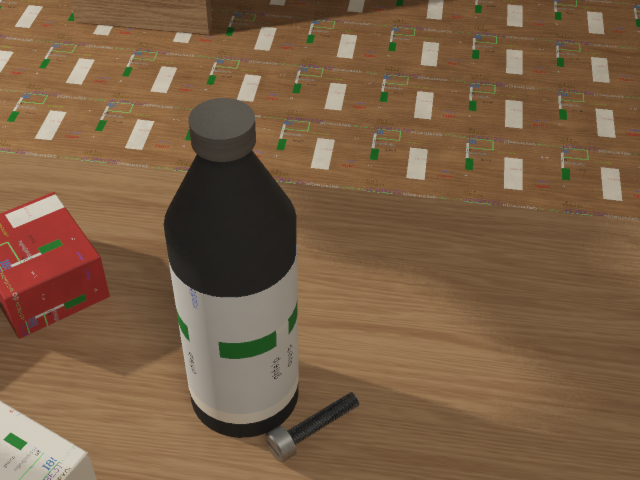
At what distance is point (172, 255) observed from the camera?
1.518 ft

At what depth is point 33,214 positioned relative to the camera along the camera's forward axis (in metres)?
0.62

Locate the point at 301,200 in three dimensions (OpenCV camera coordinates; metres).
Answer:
(-0.014, -0.029, 0.695)

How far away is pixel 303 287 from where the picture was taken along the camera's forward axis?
25.05 inches

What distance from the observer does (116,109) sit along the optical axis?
70.79 inches

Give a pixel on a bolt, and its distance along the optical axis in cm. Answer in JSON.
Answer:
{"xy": [306, 428], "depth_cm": 54.4}

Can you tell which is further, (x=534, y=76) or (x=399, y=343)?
(x=534, y=76)

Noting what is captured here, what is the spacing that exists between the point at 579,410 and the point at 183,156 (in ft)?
4.04

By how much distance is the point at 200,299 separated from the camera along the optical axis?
0.47 metres

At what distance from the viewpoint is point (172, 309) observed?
622mm

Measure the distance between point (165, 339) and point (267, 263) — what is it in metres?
0.18

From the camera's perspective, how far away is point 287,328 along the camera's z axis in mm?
505

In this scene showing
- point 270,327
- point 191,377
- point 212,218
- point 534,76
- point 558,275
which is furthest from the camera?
point 534,76

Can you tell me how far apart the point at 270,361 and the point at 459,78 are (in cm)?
145.3

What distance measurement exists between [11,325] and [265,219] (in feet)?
0.80

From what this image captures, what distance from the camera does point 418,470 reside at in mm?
540

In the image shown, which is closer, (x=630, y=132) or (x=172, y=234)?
(x=172, y=234)

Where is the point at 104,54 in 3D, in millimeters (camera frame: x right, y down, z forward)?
(-441, -380, 1923)
